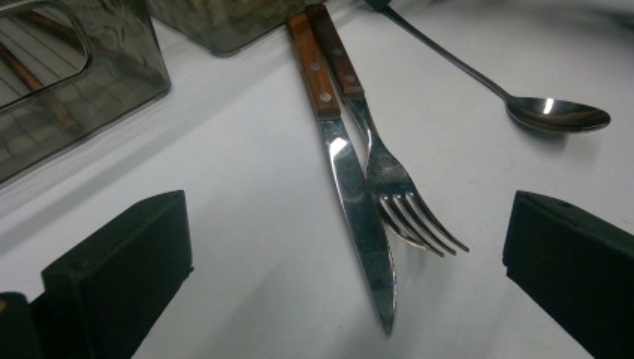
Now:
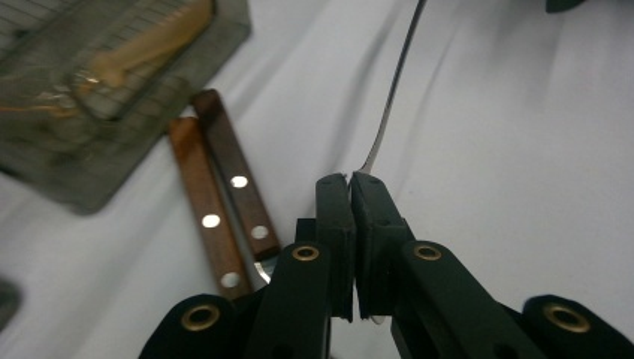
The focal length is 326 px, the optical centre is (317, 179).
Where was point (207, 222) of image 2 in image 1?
[312, 66]
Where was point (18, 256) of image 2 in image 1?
[170, 68]
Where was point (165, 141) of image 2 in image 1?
[283, 28]
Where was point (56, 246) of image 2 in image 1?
[196, 68]
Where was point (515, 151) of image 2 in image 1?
[552, 85]
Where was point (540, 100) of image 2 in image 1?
[577, 61]
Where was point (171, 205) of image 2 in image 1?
[281, 63]
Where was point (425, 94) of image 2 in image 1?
[481, 42]
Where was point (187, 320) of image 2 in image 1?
on the gripper
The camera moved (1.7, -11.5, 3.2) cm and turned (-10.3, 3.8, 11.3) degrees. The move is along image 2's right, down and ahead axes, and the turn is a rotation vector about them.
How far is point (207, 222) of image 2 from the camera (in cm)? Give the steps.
In image 1: (312, 66)
Lens distortion: small
Corrected for the turn = (312, 66) rotated by (10.3, -3.8, -11.3) degrees = (259, 0)
Parallax in y = 0 - 222 = -222 px
Pixels from centre = 0 - 179 = -179 px
Depth = (focal length * move down - pixels from centre * move ahead) / parallax = (326 * (-11.5) - (-179) * 3.2) / (-222) = (-3749 - (-572.8)) / (-222) = -3176.2 / (-222) = 14.3 cm
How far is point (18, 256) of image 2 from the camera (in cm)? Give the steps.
In image 1: (170, 68)
Lens distortion: small
Corrected for the turn = (170, 68) rotated by (10.3, -3.8, -11.3) degrees = (103, 30)
Parallax in y = 30 - 256 = -226 px
Pixels from centre = 30 - 179 = -149 px
Depth = (focal length * move down - pixels from centre * move ahead) / parallax = (326 * (-11.5) - (-149) * 3.2) / (-226) = (-3749 - (-476.8)) / (-226) = -3272.2 / (-226) = 14.5 cm
